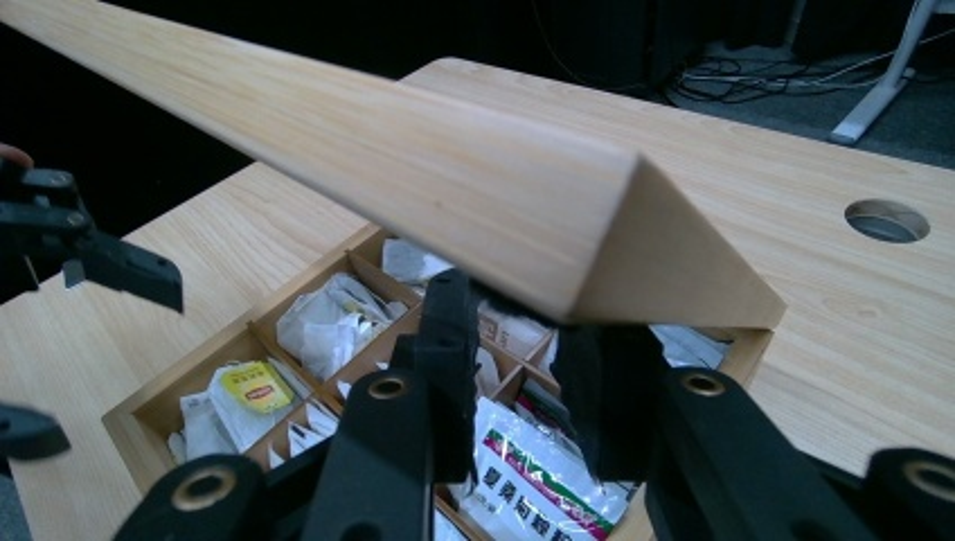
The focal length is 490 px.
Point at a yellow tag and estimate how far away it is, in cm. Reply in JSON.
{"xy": [253, 384], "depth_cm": 25.2}
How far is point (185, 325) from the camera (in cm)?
38.0
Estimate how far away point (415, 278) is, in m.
0.291
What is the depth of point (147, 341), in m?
0.375
